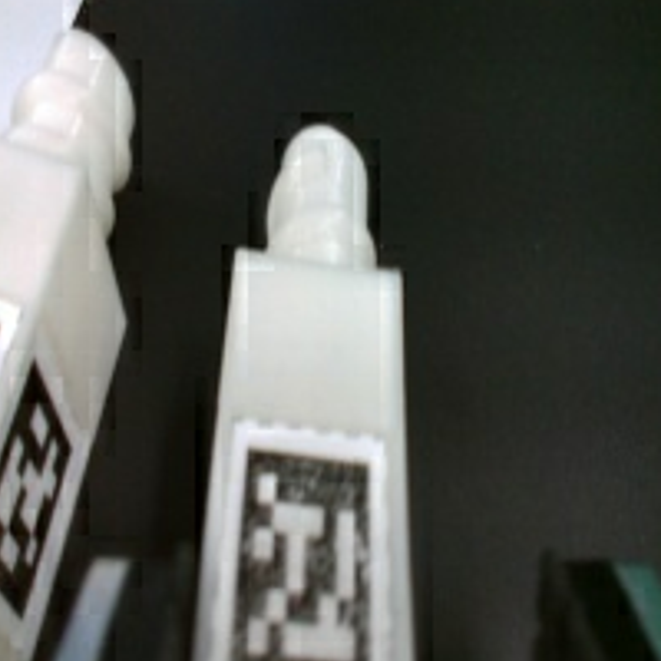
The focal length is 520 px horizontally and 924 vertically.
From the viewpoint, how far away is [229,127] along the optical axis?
14.3cm

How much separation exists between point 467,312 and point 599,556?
41 millimetres

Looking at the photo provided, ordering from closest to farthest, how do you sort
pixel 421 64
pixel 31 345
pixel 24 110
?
pixel 31 345 < pixel 24 110 < pixel 421 64

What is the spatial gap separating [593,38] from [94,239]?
5.97 inches

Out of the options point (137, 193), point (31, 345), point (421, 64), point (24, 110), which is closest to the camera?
point (31, 345)

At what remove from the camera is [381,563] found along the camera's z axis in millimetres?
77

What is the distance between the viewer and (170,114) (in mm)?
143

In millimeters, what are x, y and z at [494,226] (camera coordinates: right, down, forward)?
(43, -16, 138)

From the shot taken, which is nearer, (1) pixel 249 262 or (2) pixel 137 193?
(1) pixel 249 262

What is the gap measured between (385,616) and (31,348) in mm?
62

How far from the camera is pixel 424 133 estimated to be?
147 millimetres

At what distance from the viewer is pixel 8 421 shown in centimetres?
8.3

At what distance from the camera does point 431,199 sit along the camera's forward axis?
140 mm

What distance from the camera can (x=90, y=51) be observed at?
116 mm

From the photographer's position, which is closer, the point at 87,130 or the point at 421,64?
the point at 87,130

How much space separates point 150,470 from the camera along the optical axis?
0.110m

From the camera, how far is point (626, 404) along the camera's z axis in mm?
123

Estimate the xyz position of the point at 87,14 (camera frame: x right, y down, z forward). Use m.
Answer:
(-0.071, -0.052, 0.153)

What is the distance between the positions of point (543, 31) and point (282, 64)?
8.4 centimetres

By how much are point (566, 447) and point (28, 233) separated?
0.367 ft

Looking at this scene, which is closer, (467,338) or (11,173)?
(11,173)

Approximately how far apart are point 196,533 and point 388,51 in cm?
9.8

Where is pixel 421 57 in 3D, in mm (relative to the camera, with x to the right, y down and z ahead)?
(28, -47, 158)
